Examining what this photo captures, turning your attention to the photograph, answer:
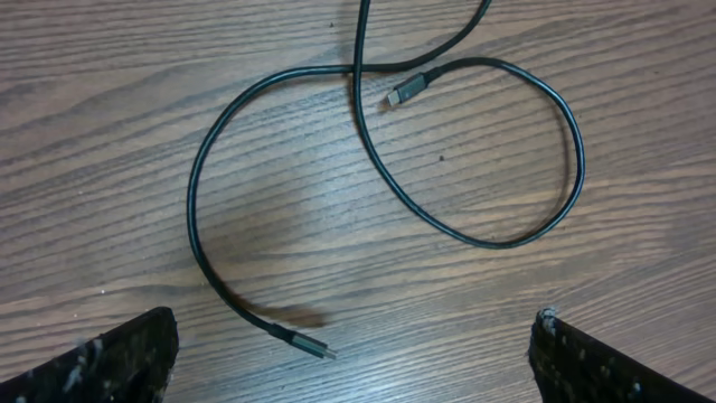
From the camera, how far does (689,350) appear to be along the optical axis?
0.952 feet

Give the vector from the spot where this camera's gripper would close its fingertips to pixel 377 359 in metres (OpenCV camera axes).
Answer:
(0.013, 0.071, 0.147)

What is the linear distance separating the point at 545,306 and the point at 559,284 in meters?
0.02

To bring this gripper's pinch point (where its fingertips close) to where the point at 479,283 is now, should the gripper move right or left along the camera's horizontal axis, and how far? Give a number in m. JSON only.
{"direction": "right", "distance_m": 0.085}

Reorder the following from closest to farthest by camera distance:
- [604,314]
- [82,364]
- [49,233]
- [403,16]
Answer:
[82,364], [49,233], [403,16], [604,314]

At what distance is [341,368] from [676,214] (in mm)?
284

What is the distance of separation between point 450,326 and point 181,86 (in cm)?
23.2

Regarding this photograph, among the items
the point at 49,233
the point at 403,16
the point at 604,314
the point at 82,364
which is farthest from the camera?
the point at 604,314

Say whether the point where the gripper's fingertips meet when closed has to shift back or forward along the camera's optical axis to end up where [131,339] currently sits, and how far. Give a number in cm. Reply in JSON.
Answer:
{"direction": "back", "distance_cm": 1.9}

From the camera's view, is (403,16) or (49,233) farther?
(403,16)

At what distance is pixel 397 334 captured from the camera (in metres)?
0.24

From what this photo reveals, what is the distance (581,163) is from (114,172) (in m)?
0.31

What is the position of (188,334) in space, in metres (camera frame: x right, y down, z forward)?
(-0.104, 0.080, 0.220)

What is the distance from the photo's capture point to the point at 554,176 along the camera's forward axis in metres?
0.26

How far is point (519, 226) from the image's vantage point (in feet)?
0.85

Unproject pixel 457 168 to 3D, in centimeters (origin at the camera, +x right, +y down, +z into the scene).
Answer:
(6.7, -2.3, 24.9)

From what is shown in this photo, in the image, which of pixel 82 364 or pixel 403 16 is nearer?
pixel 82 364

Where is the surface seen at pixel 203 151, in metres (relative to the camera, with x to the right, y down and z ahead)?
(-0.094, -0.030, 0.218)

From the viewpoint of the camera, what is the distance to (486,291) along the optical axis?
0.838 feet

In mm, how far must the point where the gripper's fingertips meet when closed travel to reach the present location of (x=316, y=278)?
141

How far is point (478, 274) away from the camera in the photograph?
254 millimetres

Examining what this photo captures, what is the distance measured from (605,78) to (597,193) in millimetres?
86

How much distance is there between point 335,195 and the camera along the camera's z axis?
234 mm

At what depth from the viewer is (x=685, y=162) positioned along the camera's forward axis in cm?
28.5

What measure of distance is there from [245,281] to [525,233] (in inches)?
7.67

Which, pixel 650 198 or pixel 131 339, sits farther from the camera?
pixel 650 198

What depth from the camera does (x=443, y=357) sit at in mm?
251
